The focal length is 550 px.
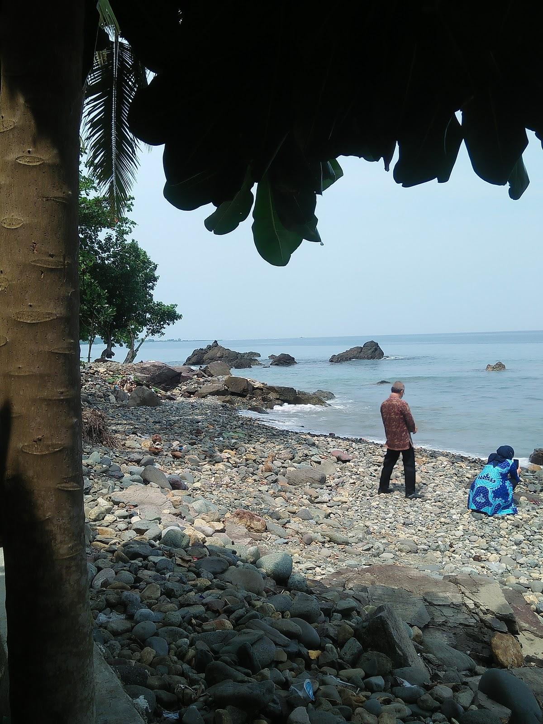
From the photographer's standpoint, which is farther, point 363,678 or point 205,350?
point 205,350

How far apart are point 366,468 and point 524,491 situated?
259cm

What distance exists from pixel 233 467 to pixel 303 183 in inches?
277

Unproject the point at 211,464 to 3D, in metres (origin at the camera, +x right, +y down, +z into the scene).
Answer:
(-0.90, 1.54, 8.32)

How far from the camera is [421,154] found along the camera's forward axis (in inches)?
62.0

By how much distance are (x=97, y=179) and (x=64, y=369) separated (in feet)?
31.9

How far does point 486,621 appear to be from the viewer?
145 inches

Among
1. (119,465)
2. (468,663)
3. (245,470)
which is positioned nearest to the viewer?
(468,663)

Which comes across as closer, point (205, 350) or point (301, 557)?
point (301, 557)

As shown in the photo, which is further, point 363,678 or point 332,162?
point 363,678

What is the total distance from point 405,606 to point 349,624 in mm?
844

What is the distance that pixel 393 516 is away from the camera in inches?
284

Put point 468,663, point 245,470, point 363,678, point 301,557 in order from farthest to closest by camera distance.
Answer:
point 245,470, point 301,557, point 468,663, point 363,678

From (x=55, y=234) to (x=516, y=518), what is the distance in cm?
742

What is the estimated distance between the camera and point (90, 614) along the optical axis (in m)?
1.21

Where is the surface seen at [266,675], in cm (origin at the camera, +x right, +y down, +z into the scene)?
(-2, 124, 217)

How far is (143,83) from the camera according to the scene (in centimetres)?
771

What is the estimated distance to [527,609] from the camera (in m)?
4.31

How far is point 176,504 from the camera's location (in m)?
5.57

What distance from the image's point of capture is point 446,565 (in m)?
5.51

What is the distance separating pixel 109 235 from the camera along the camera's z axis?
20750 millimetres

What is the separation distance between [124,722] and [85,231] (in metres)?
18.4

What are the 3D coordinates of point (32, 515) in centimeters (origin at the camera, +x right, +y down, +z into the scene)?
(-47, 30, 109)
